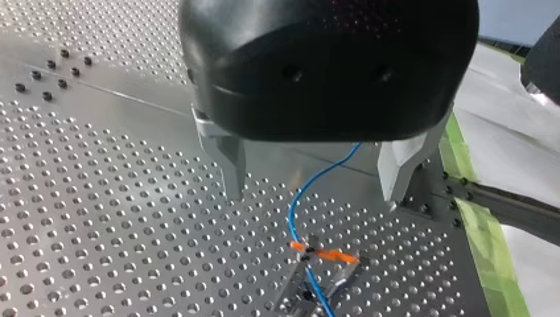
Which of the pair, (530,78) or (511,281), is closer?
(511,281)

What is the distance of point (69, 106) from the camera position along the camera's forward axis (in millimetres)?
448

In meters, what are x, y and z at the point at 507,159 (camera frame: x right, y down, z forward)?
(0.359, -0.019, 0.649)

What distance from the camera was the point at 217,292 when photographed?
0.34 metres

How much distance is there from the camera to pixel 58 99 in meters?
0.45

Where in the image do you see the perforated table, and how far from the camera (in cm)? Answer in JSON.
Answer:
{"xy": [99, 218], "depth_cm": 36.0}

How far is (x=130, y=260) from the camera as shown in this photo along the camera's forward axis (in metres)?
0.34

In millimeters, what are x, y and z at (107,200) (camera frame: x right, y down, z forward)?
(-164, 27, 373)

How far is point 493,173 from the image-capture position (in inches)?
23.76

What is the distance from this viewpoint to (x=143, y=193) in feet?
1.29

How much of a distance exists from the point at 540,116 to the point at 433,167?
45.3 cm

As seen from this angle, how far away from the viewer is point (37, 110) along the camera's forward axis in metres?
0.43

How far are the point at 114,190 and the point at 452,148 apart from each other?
1.601 feet

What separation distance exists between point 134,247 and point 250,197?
0.432 feet

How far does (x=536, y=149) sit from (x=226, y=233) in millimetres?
605

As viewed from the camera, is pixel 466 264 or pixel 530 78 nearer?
pixel 466 264

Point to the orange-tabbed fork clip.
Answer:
(324, 254)

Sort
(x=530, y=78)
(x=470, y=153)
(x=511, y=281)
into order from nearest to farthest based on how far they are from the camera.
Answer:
1. (x=511, y=281)
2. (x=470, y=153)
3. (x=530, y=78)

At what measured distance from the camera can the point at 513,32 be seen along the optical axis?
43.12 inches
